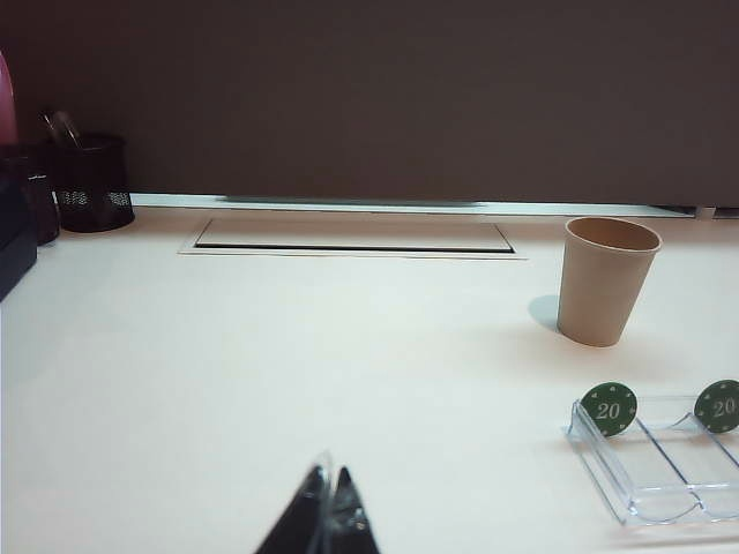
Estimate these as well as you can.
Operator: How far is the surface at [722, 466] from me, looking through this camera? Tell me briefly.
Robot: Around 32.5 centimeters.
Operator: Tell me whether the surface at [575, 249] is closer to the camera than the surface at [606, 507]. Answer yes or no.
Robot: No.
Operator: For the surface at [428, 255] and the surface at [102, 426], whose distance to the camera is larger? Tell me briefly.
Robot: The surface at [428, 255] is deeper.
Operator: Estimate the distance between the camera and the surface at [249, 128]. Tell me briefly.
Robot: Somewhere near 66.6 centimeters.
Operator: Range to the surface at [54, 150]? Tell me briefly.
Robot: 58.6 centimeters.
